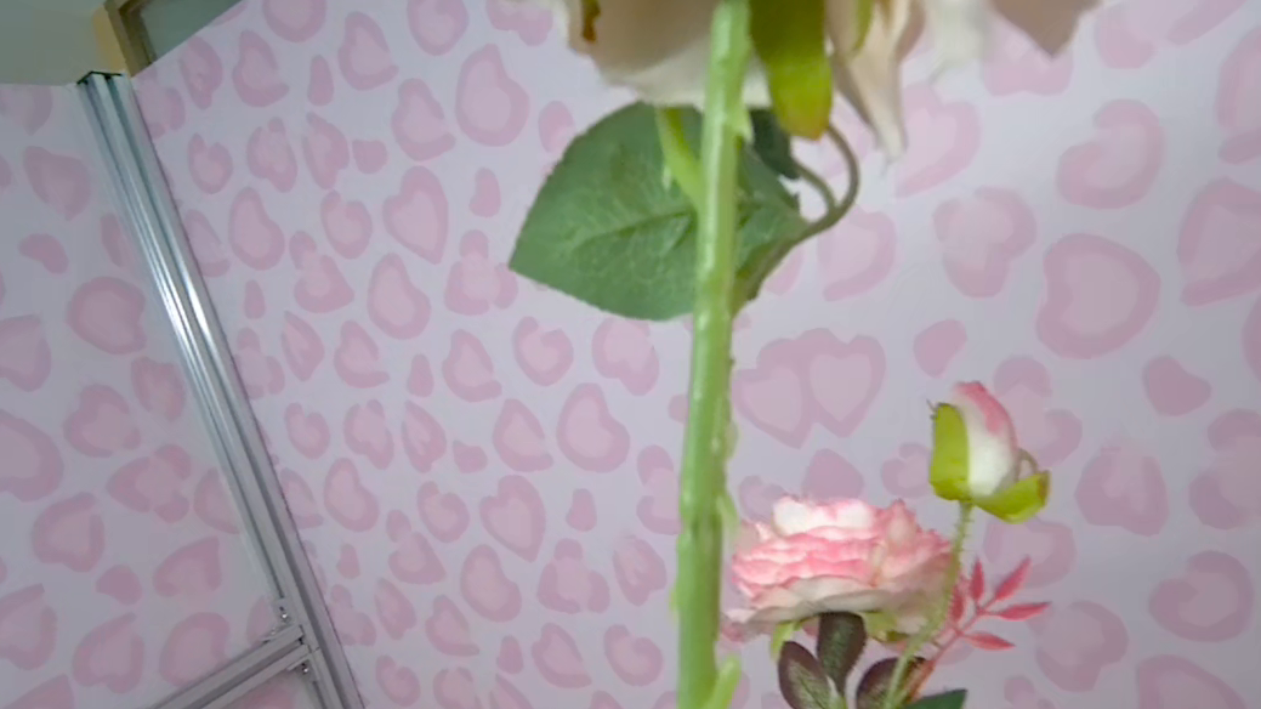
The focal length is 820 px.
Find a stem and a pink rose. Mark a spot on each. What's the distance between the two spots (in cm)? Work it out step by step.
Stem: pixel (705, 687), depth ≈ 8.4 cm
Pink rose: pixel (851, 556), depth ≈ 23.1 cm
Difference across the image ≈ 4.6 cm
Depth difference = 23.1 - 8.4 = 14.7 cm
Total distance = √(difference across the image² + depth difference²) = √(4.6² + 14.7²) = 15.4 cm
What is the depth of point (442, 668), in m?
0.834
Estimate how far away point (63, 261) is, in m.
0.752
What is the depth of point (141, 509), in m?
0.773
